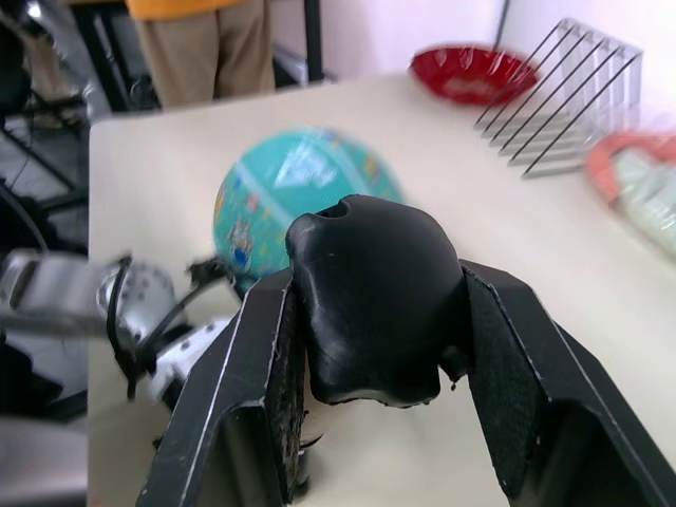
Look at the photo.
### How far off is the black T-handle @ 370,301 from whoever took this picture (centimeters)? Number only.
7.7

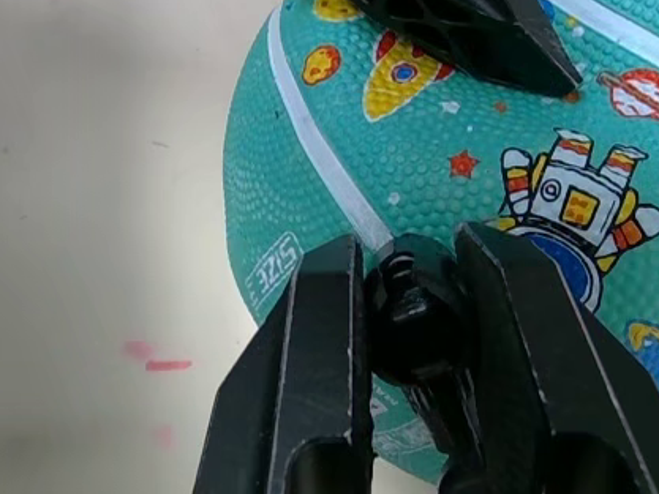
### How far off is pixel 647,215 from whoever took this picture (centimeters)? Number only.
10.6

